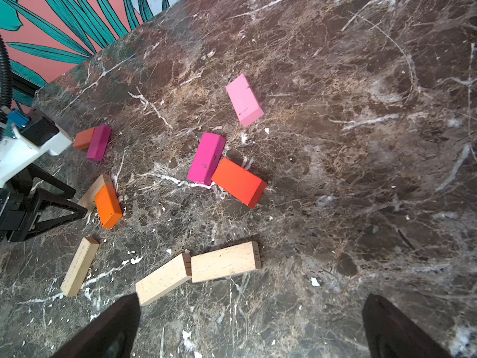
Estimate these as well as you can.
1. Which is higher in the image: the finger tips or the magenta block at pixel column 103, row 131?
the magenta block at pixel column 103, row 131
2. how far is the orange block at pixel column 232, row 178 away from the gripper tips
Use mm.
approximately 168 millimetres
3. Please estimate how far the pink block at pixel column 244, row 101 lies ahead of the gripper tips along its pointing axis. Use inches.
approximately 8.9 inches
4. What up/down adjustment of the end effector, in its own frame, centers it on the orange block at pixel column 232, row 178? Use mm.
down: 29 millimetres
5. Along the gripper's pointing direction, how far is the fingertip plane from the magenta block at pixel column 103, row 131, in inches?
approximately 13.4 inches
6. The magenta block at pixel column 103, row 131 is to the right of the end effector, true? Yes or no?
no
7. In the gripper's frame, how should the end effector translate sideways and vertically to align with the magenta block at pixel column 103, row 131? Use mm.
left: 268 millimetres / down: 32 millimetres
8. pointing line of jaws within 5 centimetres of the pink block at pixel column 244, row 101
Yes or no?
yes
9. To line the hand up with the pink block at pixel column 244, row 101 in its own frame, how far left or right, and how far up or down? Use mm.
left: 8 millimetres / up: 37 millimetres
